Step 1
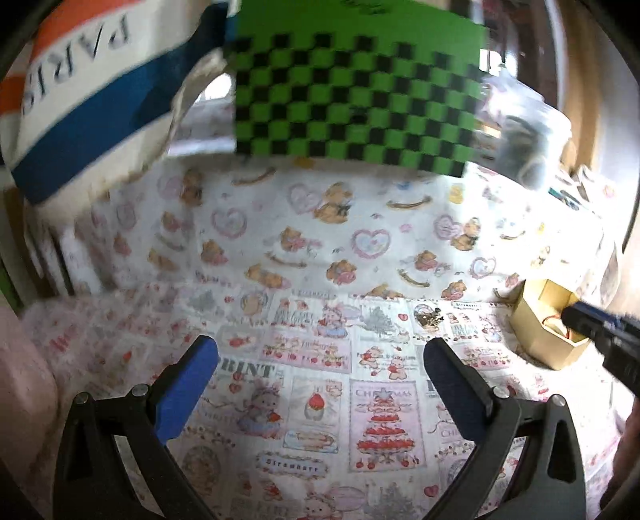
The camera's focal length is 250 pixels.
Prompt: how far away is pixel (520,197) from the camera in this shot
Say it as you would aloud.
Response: eighteen centimetres

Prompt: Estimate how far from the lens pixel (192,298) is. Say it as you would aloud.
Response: twenty-three centimetres

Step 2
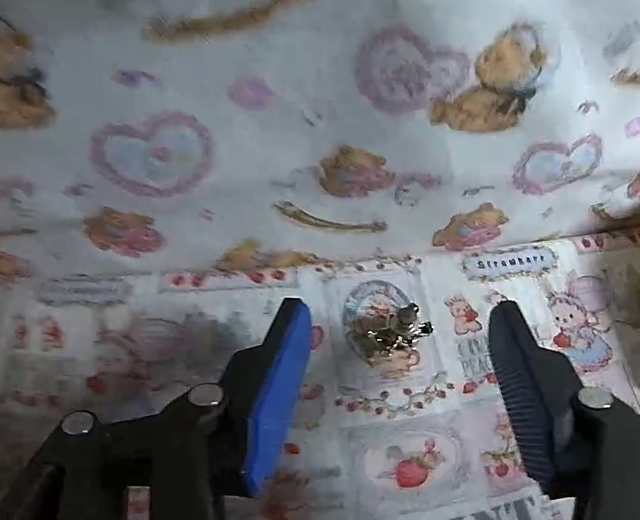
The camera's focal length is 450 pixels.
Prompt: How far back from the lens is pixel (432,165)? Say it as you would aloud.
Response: thirteen centimetres

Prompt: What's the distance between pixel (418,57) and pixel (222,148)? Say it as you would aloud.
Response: six centimetres

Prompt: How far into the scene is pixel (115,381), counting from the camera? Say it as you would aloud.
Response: fifteen centimetres

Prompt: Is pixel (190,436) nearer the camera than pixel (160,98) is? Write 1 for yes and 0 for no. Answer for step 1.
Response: 1

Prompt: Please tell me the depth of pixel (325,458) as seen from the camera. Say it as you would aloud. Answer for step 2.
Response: fourteen centimetres

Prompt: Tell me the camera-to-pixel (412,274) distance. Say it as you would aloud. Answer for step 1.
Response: twenty-four centimetres

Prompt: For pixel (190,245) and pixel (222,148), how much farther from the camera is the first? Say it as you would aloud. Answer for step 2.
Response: four centimetres

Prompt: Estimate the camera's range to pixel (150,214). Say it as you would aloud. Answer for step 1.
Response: twenty-one centimetres

